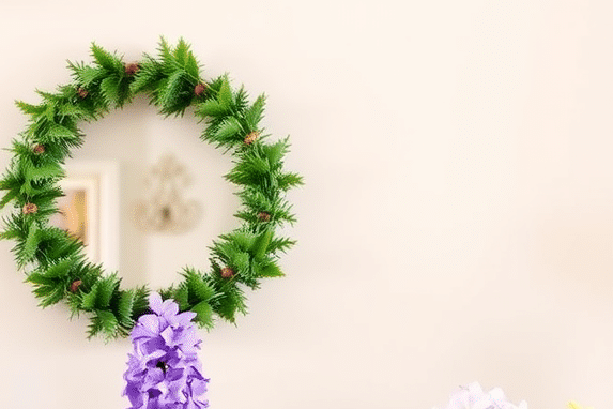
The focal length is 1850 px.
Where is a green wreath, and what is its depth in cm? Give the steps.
Location: (217, 129)
Edge pixels: (1, 192), (300, 182)
Size in pixels = √((300 - 1)² + (192 - 182)²) = 299 px
Physical size ≈ 25.3 cm
Distance = focal length · physical size / size in pixels = 1850 · 25.3 / 299 = 156.5 cm
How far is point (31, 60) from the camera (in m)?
1.59
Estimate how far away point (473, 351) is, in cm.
159.1
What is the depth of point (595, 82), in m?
1.59
